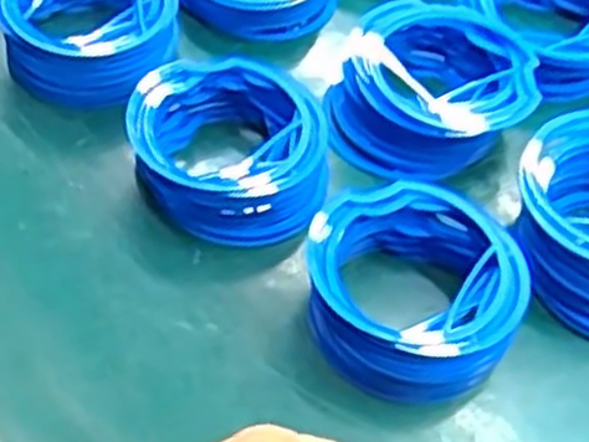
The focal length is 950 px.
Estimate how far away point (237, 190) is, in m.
0.481
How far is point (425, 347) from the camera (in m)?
0.432
